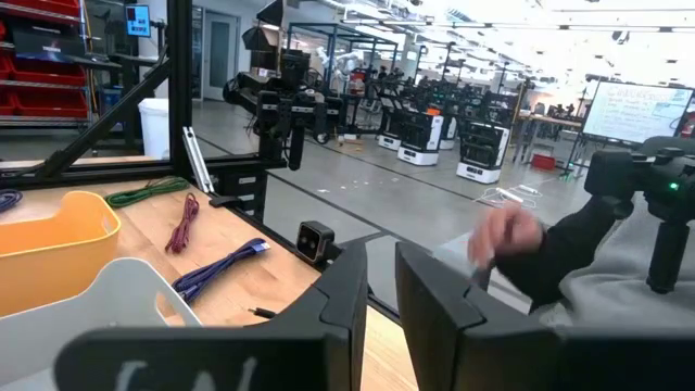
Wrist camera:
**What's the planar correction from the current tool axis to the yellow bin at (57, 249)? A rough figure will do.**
Left: 26cm / down: 9cm

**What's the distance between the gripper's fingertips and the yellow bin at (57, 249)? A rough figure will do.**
Around 32cm

